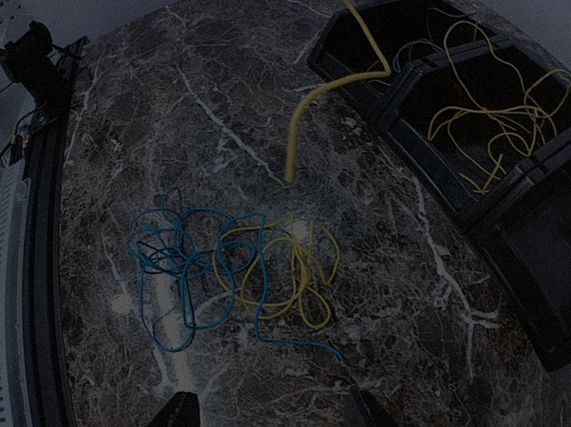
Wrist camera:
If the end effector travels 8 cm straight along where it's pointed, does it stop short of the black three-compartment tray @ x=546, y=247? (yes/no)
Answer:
yes
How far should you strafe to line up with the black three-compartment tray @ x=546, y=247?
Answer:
right 23.6 cm
